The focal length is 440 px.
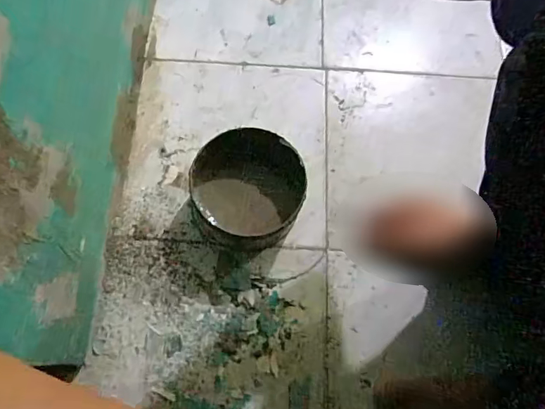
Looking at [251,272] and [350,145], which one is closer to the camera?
[251,272]

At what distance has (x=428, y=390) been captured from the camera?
0.549 meters

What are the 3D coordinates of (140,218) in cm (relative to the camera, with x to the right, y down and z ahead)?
(-18.7, 1.9, 60.7)

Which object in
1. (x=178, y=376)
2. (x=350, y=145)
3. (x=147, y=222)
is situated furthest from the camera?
(x=350, y=145)

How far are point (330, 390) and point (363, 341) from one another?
74mm

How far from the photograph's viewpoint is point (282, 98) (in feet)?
2.250

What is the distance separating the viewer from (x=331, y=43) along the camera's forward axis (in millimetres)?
707

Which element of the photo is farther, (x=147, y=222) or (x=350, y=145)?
(x=350, y=145)

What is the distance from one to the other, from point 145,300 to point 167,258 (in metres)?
0.062

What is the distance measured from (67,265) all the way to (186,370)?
20.0cm

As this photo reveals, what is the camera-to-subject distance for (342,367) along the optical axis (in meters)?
0.565

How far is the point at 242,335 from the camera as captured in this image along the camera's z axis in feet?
1.863

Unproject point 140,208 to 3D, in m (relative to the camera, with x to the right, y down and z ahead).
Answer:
(-0.187, 0.005, 0.613)

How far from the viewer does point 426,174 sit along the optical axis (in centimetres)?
64.4

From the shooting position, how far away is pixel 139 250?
0.595 metres

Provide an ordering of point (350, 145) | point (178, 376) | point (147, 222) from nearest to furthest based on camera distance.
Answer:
point (178, 376) → point (147, 222) → point (350, 145)

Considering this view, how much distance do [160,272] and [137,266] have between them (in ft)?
0.108

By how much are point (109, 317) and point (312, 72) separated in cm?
47.5

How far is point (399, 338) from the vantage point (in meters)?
0.579

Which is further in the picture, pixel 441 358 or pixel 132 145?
pixel 132 145

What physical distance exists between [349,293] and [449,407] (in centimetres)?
17.0

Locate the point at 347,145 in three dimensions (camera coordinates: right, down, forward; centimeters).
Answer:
(11.2, -8.9, 66.7)

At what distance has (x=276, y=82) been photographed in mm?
695
